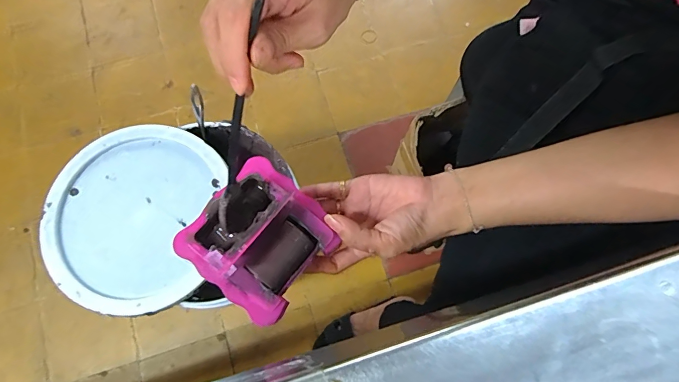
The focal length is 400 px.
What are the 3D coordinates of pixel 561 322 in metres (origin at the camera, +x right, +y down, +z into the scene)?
(0.118, 0.070, 0.210)

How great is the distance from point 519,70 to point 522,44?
33mm

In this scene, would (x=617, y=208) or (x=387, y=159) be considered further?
(x=387, y=159)

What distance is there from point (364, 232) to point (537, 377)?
16.3 centimetres

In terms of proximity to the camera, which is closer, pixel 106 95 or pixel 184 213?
pixel 184 213

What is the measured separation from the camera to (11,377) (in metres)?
0.882

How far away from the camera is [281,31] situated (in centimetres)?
23.1

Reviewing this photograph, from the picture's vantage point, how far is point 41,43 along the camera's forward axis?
111.6 cm

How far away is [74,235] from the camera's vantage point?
61.6 cm

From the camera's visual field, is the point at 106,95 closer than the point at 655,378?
No

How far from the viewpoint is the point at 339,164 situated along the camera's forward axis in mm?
1039

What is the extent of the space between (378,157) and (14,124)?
36.65 inches

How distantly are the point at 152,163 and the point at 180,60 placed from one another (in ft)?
1.915

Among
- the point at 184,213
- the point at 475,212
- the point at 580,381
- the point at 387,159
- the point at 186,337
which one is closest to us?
the point at 580,381

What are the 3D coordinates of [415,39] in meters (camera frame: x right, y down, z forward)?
(0.221, -0.444, 1.157)

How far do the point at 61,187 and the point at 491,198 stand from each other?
64.4 cm

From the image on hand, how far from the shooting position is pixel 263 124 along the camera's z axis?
1.046 metres

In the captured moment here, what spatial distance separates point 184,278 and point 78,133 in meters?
0.673

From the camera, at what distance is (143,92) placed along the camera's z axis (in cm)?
107.6

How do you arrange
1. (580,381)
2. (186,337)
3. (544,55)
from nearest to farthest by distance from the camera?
(580,381) → (544,55) → (186,337)

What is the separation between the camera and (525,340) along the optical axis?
0.681 feet

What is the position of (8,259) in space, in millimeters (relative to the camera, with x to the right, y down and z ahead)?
(-777, 160, 927)

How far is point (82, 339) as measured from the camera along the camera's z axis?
0.901 metres
